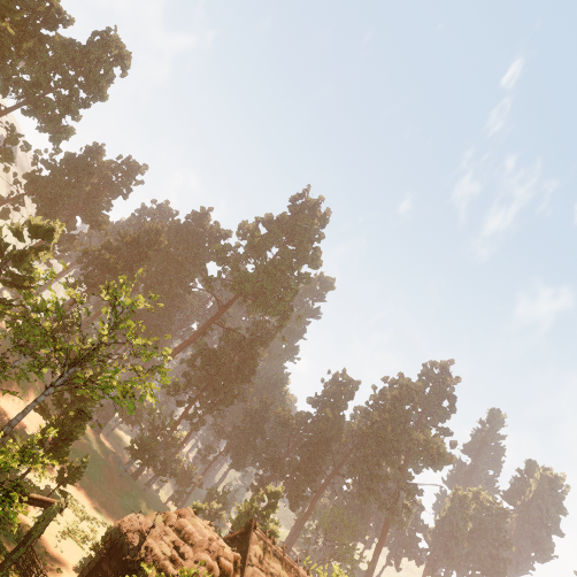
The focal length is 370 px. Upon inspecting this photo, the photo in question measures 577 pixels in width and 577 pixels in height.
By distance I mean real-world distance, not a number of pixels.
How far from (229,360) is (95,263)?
26002 mm

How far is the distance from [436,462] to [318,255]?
1755 inches

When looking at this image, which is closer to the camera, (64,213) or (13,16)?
(13,16)

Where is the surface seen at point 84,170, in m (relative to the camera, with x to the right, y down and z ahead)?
(-28.31, -16.34, 48.30)

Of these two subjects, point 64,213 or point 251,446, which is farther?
point 251,446

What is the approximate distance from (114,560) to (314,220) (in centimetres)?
5539

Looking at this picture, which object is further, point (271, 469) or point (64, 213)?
point (271, 469)

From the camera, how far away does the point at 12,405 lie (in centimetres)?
3633

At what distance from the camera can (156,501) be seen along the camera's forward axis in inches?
2069

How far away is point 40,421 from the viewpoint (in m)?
39.0

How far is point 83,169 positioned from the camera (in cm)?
4899

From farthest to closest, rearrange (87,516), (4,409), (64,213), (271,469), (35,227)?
(271,469)
(64,213)
(4,409)
(87,516)
(35,227)

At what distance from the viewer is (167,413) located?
77.5m

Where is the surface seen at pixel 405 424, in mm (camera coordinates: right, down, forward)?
(21436, 25337, 71507)

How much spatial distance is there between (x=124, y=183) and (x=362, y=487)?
65.9m

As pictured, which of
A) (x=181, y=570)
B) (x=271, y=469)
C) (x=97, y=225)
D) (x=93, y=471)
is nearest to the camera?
(x=181, y=570)

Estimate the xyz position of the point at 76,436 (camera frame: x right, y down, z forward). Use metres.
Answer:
(-15.07, 10.40, 25.17)

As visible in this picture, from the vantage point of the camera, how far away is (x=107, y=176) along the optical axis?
54.8 m

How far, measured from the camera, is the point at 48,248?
95.9ft

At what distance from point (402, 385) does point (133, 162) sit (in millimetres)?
63247

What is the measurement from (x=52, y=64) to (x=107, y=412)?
4342 centimetres

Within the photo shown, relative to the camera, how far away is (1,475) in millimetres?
23336

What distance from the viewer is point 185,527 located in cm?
2023
